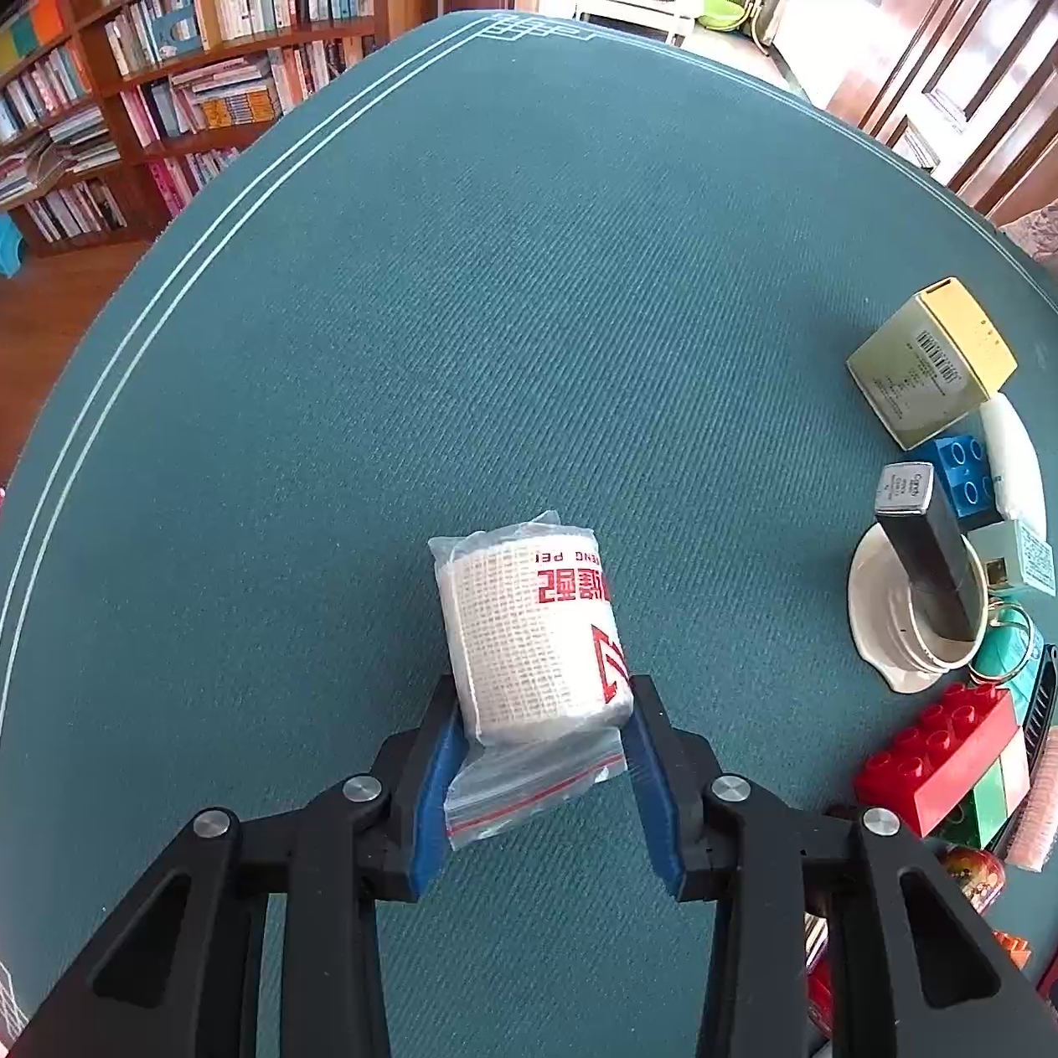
Can I get the width of the bagged gauze roll located at [532, 637]? I need it in centimeters.
=> Close to 3.5 centimetres.
